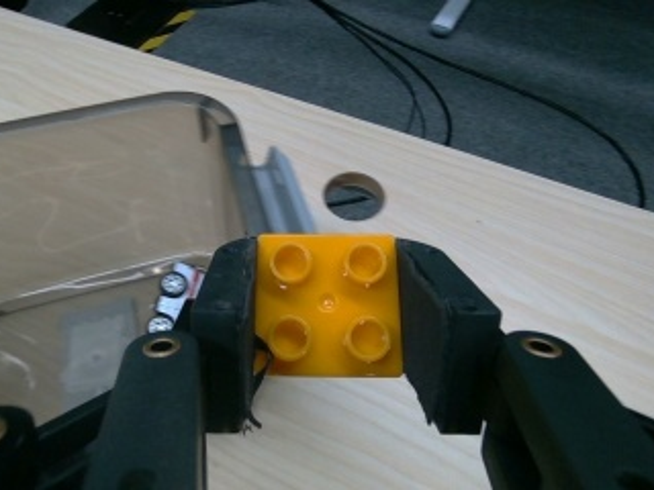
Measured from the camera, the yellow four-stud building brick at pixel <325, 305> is 9.8 centimetres away.
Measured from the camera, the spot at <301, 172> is 37.1 centimetres away.
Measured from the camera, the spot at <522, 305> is 31.7 centimetres away.
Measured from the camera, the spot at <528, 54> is 150.6 centimetres away.
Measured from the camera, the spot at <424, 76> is 142.1 centimetres away.
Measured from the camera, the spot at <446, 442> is 26.7 centimetres away.
